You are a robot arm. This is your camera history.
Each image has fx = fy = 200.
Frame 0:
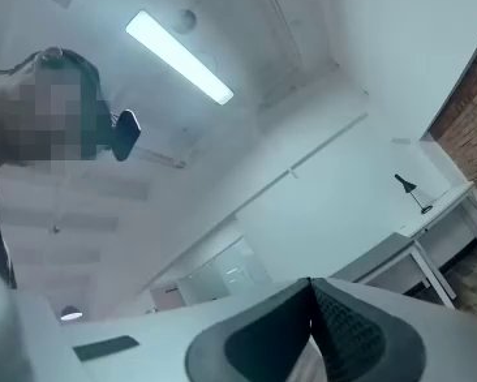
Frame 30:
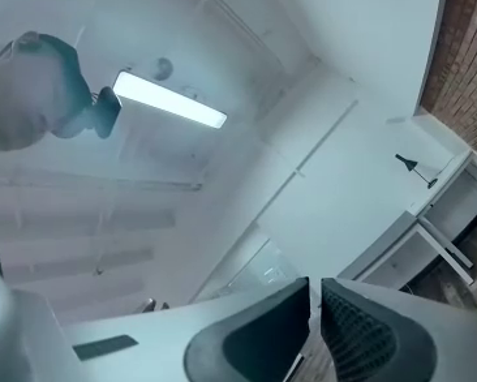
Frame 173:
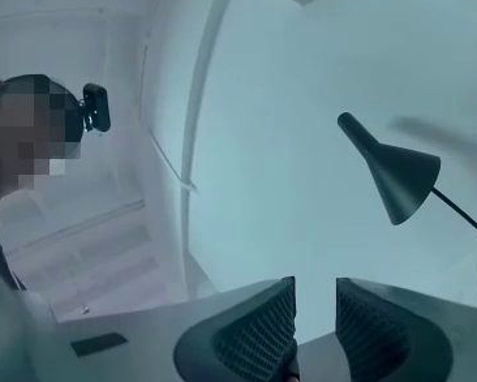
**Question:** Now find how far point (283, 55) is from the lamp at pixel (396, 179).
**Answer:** Approx. 0.55 meters.

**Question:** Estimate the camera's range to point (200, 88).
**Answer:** Approx. 0.97 meters.

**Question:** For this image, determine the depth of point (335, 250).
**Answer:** Approx. 0.63 meters.

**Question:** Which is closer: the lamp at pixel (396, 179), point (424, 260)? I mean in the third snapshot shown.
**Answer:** The lamp at pixel (396, 179).

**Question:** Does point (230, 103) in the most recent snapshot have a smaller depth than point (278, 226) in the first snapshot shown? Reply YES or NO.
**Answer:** YES.

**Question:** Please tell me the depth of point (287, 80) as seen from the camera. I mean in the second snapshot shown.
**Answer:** Approx. 2.36 meters.

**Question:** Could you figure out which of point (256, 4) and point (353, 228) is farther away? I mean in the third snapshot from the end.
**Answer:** Point (353, 228).

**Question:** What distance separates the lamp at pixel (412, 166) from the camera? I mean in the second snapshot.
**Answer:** Approx. 1.30 meters.

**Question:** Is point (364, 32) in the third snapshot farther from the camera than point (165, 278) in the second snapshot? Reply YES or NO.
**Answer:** NO.

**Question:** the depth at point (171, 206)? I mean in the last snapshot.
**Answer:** Approx. 1.81 meters.

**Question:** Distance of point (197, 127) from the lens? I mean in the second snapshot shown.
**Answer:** Approx. 2.55 meters.

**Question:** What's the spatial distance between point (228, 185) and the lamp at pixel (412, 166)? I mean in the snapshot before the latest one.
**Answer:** Approx. 2.44 meters.

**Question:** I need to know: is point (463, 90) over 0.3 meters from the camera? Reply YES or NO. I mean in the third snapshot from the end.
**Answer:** YES.

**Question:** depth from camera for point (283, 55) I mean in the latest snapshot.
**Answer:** Approx. 0.55 meters.

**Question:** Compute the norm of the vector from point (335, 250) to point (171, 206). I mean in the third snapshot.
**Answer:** Approx. 1.51 meters.

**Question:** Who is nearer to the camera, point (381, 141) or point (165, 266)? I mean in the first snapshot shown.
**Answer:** Point (381, 141).

